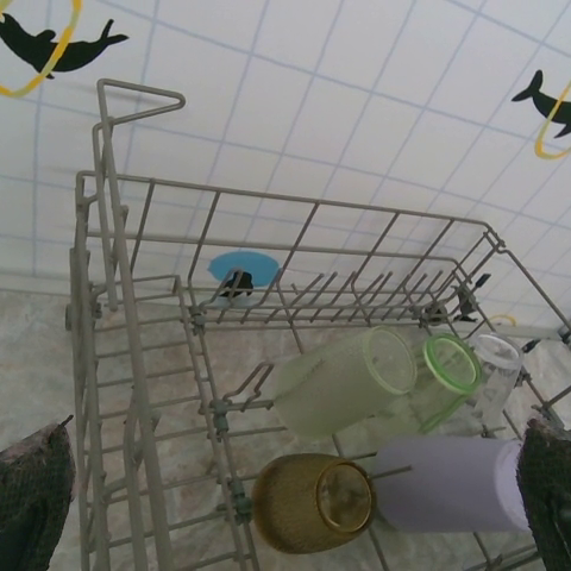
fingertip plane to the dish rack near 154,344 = 13.0in.
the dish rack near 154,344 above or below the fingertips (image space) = Above.
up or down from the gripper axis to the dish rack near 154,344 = Down.
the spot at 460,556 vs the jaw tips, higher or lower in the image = Lower.
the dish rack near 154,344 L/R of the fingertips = Left.
